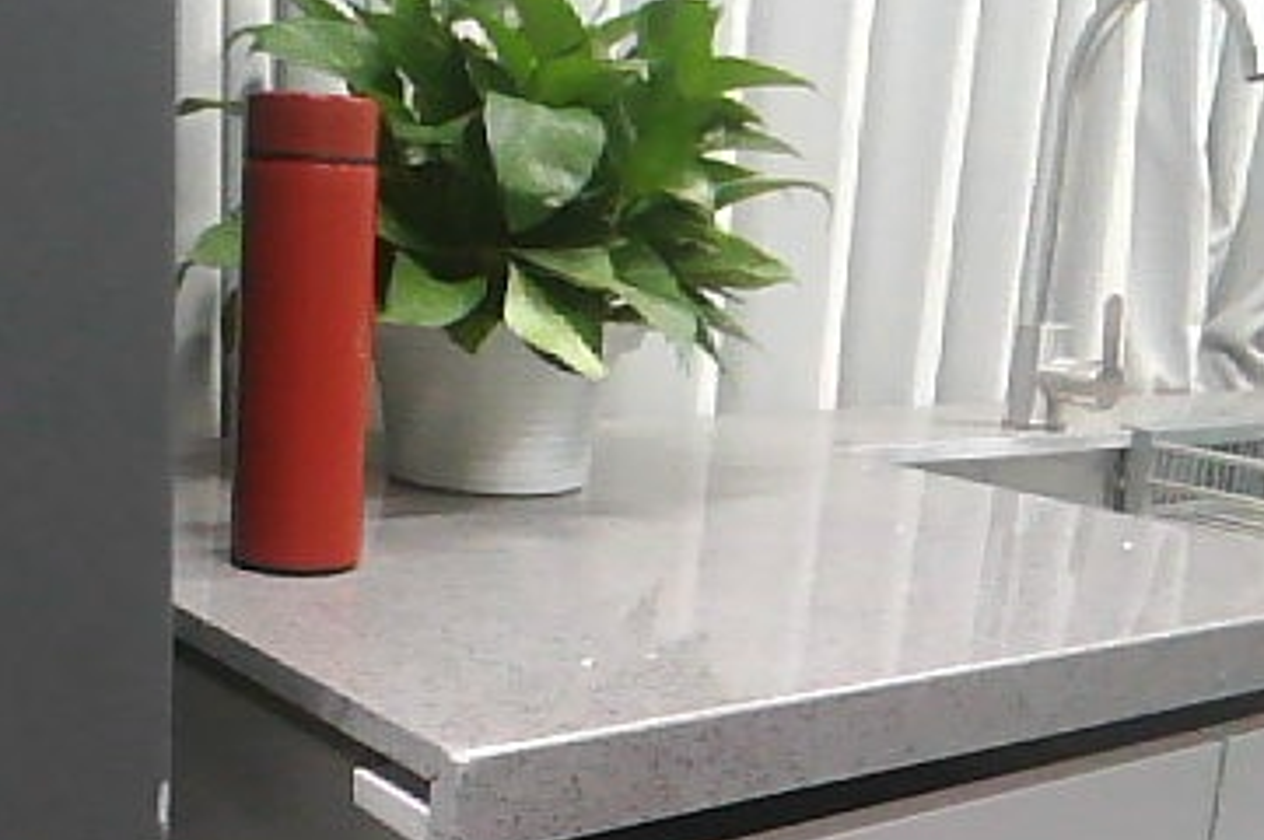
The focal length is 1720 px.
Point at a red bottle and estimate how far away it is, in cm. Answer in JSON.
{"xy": [313, 141], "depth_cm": 89.2}
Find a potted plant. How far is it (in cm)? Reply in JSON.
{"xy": [561, 166], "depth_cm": 110.8}
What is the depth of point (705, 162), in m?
1.25
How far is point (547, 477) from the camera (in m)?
1.17
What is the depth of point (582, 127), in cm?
112.2
